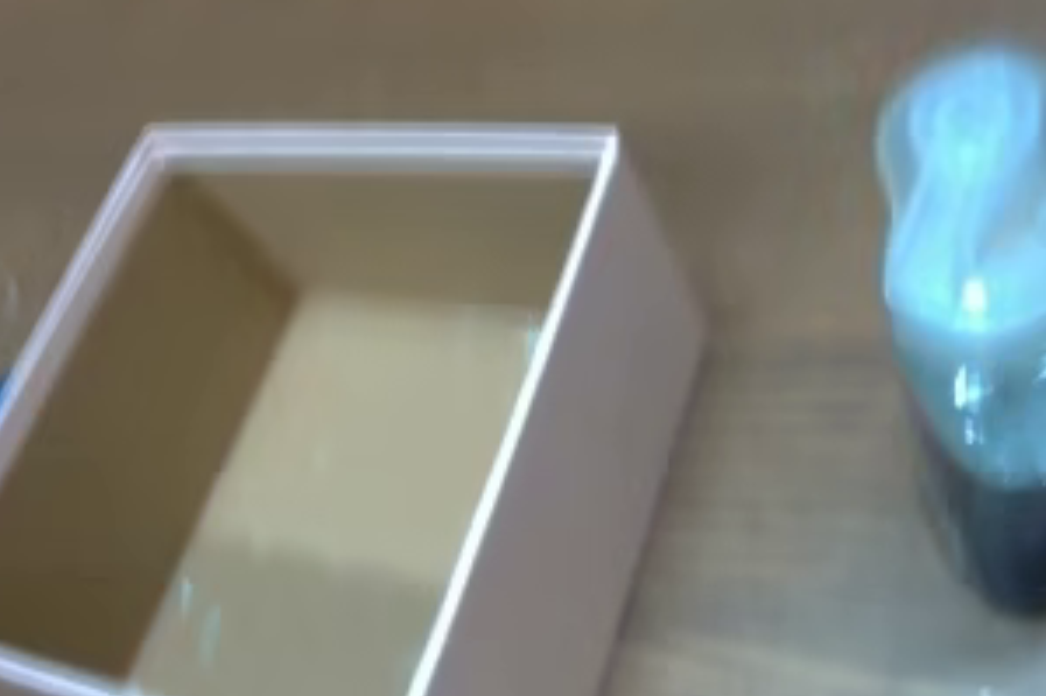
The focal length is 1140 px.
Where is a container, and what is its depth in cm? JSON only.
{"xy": [288, 529], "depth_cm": 42.5}
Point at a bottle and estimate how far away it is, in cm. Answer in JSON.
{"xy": [1002, 337], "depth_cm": 22.0}
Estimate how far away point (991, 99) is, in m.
0.21
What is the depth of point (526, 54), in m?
0.51
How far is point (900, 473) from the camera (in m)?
0.35
